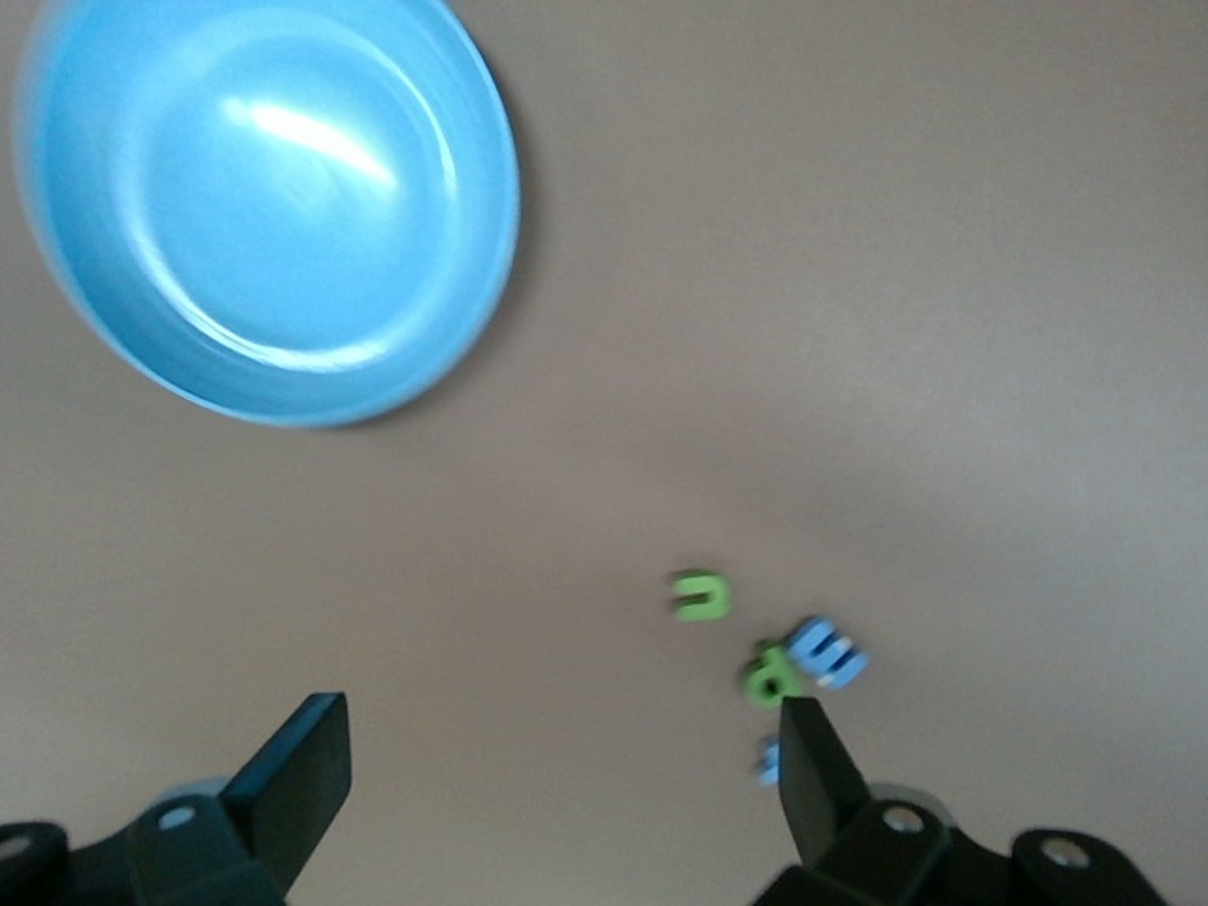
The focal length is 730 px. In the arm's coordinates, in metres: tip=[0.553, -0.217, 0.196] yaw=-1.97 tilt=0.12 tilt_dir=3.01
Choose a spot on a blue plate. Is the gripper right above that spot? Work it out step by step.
Blue plate: at (270, 187)
Spot straight below the gripper: (576, 505)
Error right in the picture ~ -0.131 m
Error up in the picture ~ 0.152 m
Picture right, in the arm's axes = (cos(yaw), sin(yaw)) = (cos(-1.97), sin(-1.97)) = (-0.389, -0.921)
Picture up, in the arm's axes = (-sin(yaw), cos(yaw)) = (0.921, -0.389)
Move = error right * picture right + error up * picture up = -0.131 * (-0.389, -0.921) + 0.152 * (0.921, -0.389) = (0.191, 0.062) m
Target = tip + move = (0.553, -0.217) + (0.191, 0.062) = (0.744, -0.155) m
Distance to move = sqrt(0.191**2 + 0.062**2) = 0.201 m
Lined up (within 0.02 m)? 0.201 >= 0.02, so no
